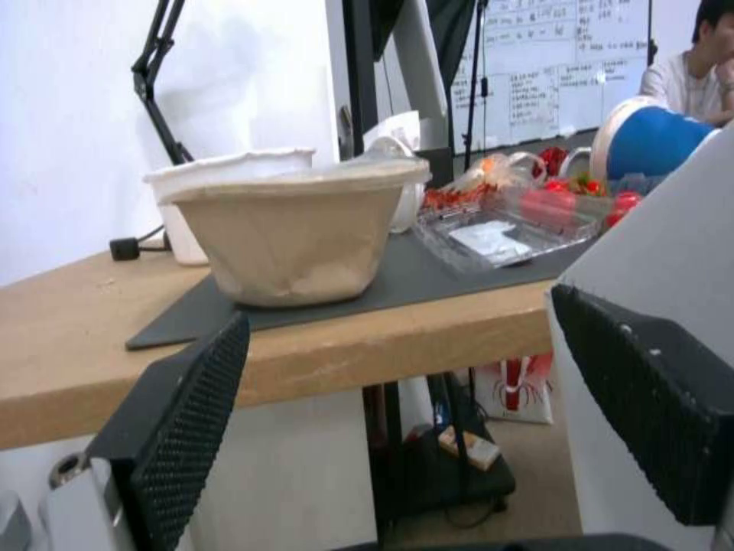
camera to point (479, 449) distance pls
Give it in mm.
It's roughly 1162 millimeters from the lens.
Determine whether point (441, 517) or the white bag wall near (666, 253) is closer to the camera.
That would be the white bag wall near (666, 253).
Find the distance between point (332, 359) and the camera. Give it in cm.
The depth is 19.5 centimeters.
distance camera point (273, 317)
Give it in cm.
Close to 23.8 centimeters.
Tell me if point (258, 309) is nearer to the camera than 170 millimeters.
No.
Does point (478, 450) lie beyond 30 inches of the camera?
Yes.
